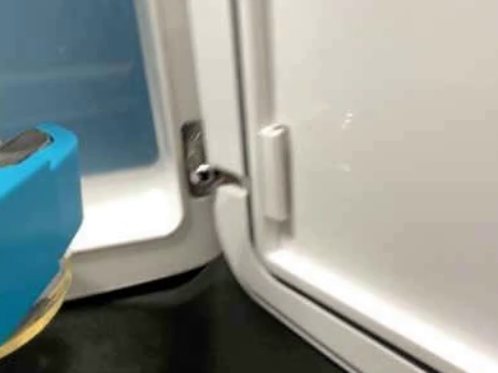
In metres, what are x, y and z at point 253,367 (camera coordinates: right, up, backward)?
(0.002, -0.065, -0.199)

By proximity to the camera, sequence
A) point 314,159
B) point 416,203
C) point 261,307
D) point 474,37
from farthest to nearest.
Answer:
point 261,307 > point 314,159 > point 416,203 > point 474,37

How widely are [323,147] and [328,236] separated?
0.030 m

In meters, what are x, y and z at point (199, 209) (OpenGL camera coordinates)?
(-0.022, -0.010, -0.244)

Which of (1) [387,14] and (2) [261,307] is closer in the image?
(1) [387,14]

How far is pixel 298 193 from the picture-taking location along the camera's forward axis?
192mm

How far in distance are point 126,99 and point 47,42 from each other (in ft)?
0.160

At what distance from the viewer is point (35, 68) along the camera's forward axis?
0.288 m

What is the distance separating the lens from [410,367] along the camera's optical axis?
160 mm

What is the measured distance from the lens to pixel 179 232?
0.806 ft

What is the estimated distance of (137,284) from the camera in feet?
0.826

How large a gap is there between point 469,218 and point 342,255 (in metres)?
0.050

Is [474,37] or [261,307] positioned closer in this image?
[474,37]

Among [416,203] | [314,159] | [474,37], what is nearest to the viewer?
[474,37]

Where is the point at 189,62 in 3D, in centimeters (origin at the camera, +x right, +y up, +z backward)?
(-2.3, 4.8, -21.8)

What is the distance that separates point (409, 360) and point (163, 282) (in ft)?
0.405

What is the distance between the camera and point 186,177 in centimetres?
23.9

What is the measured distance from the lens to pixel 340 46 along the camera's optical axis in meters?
0.158

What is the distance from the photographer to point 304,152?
183mm

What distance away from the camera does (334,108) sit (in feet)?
0.546

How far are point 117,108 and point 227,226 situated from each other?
115mm

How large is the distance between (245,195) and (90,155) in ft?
0.452

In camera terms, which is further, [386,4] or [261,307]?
[261,307]
